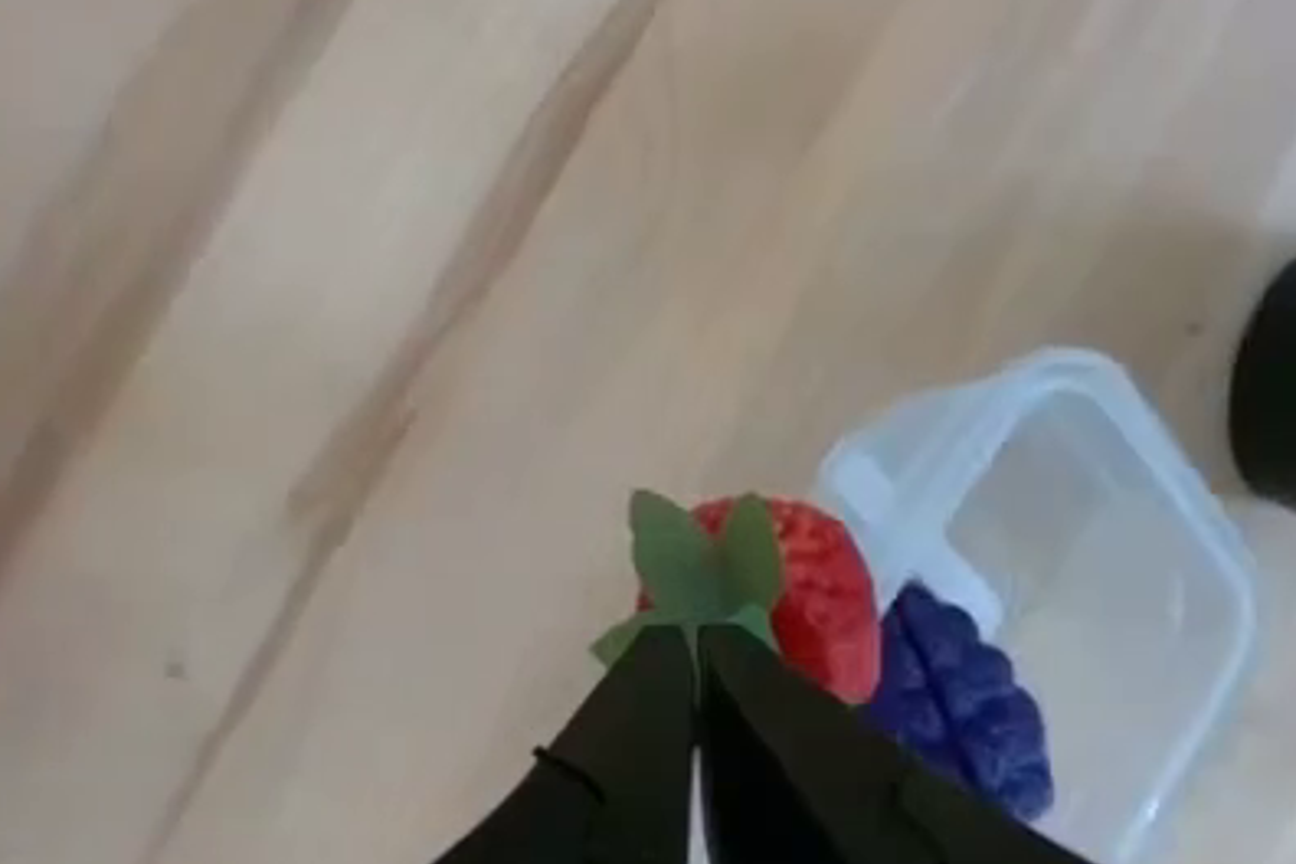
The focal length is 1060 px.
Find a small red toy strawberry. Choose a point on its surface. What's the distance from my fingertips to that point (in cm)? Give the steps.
Where the fingertips would meet: at (687, 665), depth ≈ 10.9 cm
Small red toy strawberry: at (747, 561), depth ≈ 12.5 cm
Ahead = object depth - fingertip depth = 12.5 - 10.9 = 1.6 cm
Right of the fingertips ≈ 0.9 cm
Down from the fingertips ≈ -1.0 cm
Straight-line distance = √(ahead² + right² + down²) = √(1.6² + 0.9² + (-1.0)²) = 2.1 cm
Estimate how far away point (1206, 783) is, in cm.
36.8
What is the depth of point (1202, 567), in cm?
24.8
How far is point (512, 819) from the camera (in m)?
0.066
